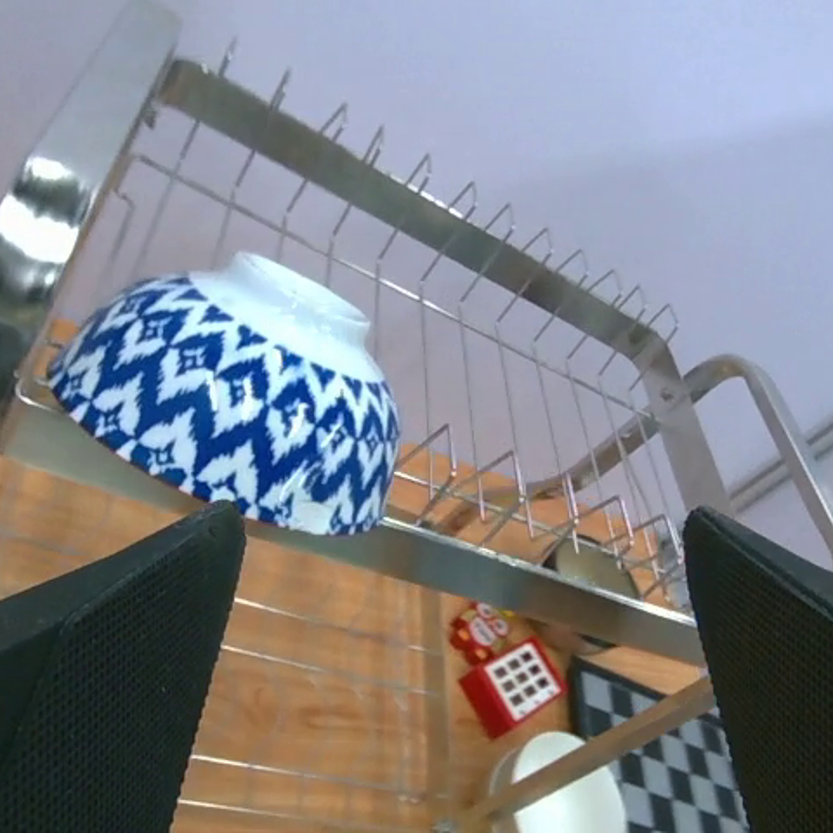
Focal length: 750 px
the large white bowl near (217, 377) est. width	99 mm.
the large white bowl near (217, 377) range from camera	204 mm.
